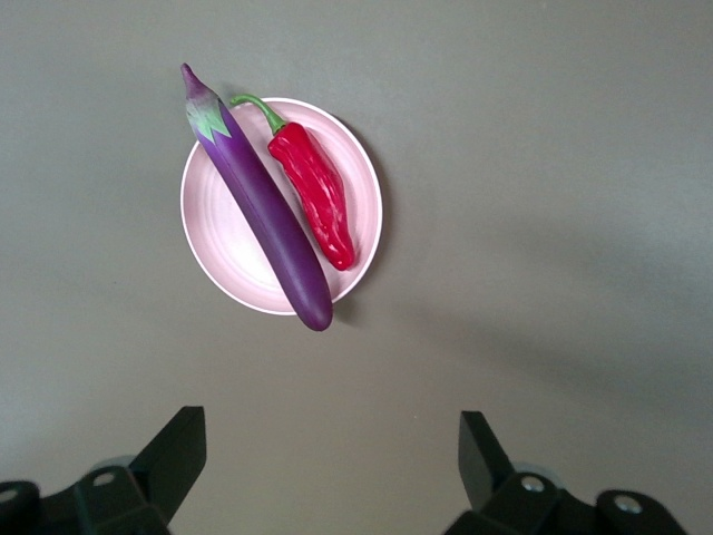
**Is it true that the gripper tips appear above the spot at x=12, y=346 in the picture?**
no

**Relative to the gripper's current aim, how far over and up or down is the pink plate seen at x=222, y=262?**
left: 129 millimeters, up: 48 millimeters

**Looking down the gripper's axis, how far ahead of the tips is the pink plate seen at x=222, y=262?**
about 276 millimeters

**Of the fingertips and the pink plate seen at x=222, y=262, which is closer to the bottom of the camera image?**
the fingertips

